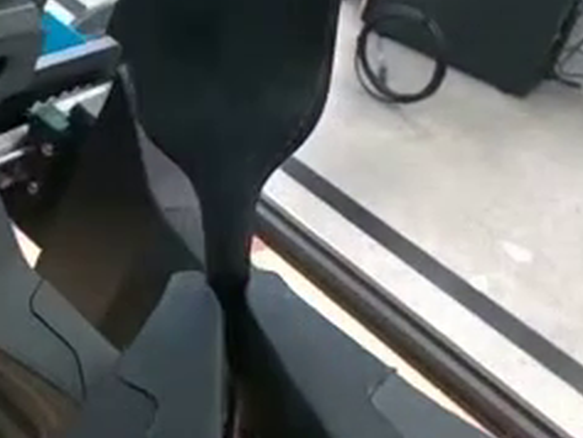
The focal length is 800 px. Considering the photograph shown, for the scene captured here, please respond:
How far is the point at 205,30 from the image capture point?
97 mm

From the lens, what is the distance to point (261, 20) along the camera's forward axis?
9.8 centimetres

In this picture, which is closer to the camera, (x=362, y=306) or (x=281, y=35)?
(x=281, y=35)

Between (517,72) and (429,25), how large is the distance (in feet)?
0.996

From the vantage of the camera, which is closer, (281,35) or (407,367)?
(281,35)

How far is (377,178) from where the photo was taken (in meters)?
2.110

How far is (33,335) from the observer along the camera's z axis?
0.112m

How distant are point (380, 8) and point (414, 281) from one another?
1088mm

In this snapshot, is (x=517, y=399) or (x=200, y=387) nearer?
(x=200, y=387)

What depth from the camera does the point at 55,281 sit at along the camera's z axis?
162 mm

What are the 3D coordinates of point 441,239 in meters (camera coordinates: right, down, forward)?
(0.344, 0.046, 1.984)

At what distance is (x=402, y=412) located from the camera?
2.79 inches

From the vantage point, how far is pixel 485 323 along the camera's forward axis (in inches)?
70.85

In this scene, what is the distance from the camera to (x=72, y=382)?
112 mm

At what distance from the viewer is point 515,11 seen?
2443 mm

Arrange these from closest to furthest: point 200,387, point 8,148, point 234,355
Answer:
point 200,387, point 234,355, point 8,148

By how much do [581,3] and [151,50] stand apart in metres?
2.638

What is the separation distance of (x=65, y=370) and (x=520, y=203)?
214.2 cm

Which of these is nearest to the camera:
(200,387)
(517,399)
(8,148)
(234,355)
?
(200,387)

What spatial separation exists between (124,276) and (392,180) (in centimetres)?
199.6

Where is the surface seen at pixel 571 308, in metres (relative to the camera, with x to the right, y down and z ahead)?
(0.604, 0.193, 1.897)

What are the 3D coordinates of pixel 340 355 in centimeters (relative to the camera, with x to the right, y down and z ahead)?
(0.4, 1.3, 8.1)
